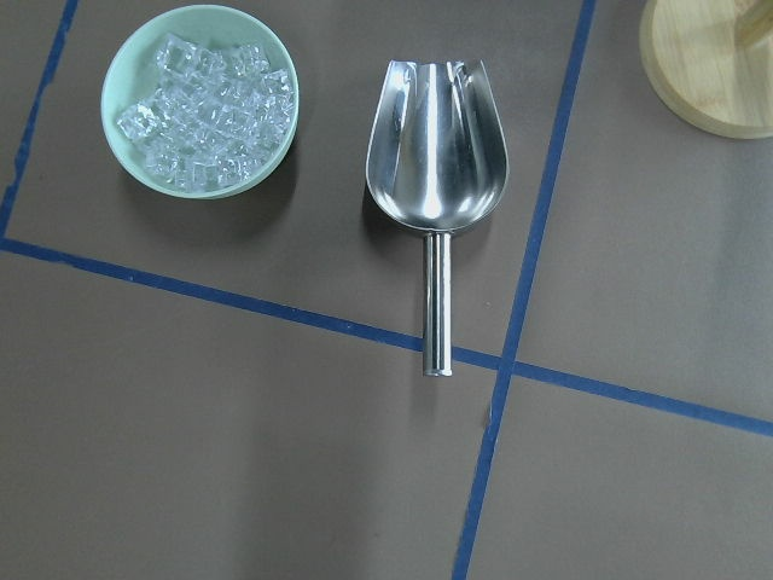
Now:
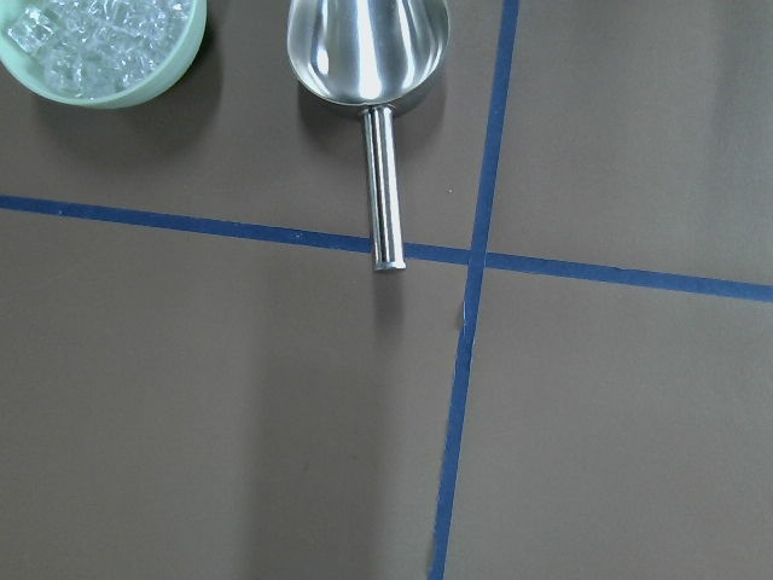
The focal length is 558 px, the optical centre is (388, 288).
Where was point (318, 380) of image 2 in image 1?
[352, 460]
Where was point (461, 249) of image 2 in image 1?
[493, 356]
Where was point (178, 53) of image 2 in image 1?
[270, 165]
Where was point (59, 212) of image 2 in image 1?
[130, 278]
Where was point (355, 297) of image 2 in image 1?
[394, 388]
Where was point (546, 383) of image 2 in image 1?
[557, 485]
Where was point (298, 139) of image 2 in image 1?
[359, 241]
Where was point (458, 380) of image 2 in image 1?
[479, 473]
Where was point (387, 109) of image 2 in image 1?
[447, 234]
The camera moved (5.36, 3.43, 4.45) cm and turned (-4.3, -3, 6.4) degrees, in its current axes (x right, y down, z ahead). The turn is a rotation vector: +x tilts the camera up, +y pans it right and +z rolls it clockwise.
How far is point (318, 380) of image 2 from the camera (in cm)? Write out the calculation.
Same point in image 1: (352, 460)
Lens distortion: small
Without the rotation = (352, 460) rotated by (4.3, 3, -6.4) degrees = (398, 416)
Parallax in x = 398 - 318 = 80 px
Pixels from centre = 398 - 388 = 10 px
Depth = (focal length * move right - pixels from centre * move ahead) / parallax = (558 * 5.36 - 10 * 4.45) / 80 = (2990.88 - 44.5) / 80 = 2946.38 / 80 = 36.8 cm
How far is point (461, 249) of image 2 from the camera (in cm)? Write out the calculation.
Same point in image 1: (493, 356)
Lens distortion: small
Without the rotation = (493, 356) rotated by (4.3, 3, -6.4) degrees = (528, 301)
Parallax in x = 528 - 461 = 67 px
Pixels from centre = 528 - 388 = 140 px
Depth = (focal length * move right - pixels from centre * move ahead) / parallax = (558 * 5.36 - 140 * 4.45) / 67 = (2990.88 - 623) / 67 = 2367.88 / 67 = 35.3 cm
